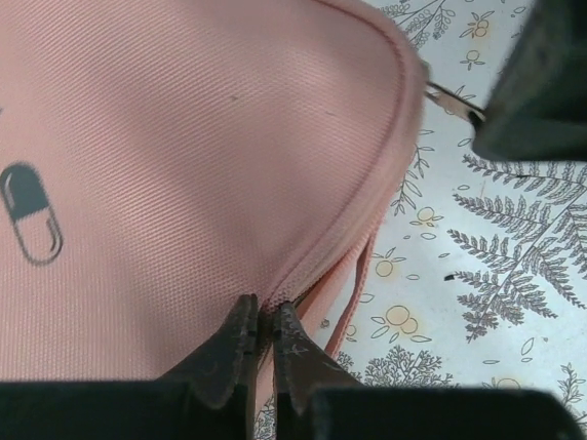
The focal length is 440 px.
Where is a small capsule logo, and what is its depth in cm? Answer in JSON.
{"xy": [23, 190], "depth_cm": 16.3}
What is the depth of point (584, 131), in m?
0.10
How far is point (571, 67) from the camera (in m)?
0.07
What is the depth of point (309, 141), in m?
0.14
